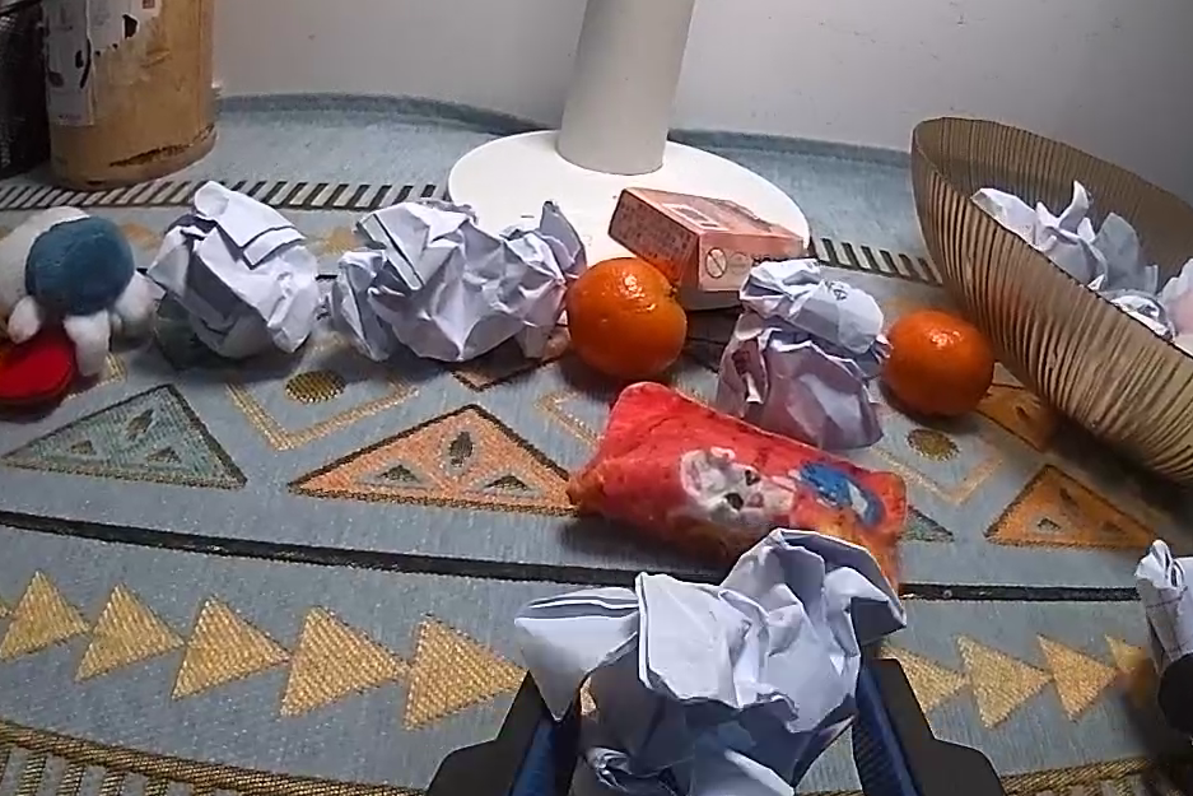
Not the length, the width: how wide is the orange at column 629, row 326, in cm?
3.6 centimeters

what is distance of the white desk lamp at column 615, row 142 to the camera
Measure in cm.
32.2 centimeters

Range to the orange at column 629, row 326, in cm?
22.7 centimeters

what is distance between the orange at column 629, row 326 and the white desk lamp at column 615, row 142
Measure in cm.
14.2 centimeters

